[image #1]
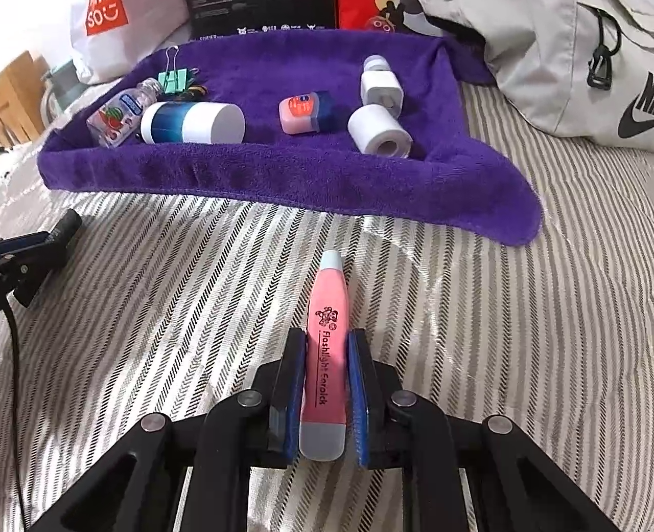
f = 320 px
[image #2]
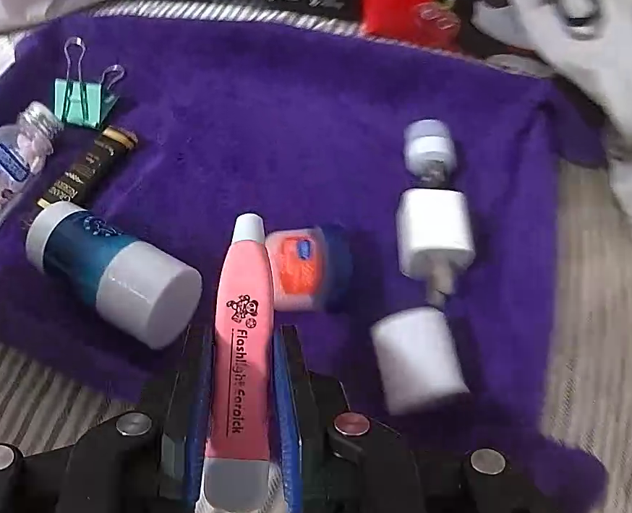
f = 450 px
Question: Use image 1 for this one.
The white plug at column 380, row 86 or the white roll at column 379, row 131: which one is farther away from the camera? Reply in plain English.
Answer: Probably the white plug.

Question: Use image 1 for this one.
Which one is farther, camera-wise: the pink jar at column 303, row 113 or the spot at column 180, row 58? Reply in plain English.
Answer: The spot at column 180, row 58 sits farther back.

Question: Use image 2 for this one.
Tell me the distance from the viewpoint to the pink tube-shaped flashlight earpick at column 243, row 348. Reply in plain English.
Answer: I'd say 4.4 in.

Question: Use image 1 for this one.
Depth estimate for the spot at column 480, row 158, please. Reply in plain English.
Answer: Close to 5.0 in.

